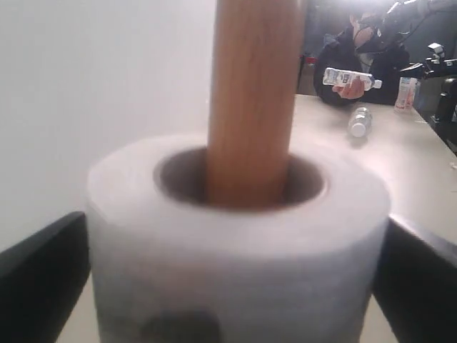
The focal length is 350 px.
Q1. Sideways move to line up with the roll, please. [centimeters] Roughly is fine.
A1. 1 cm left

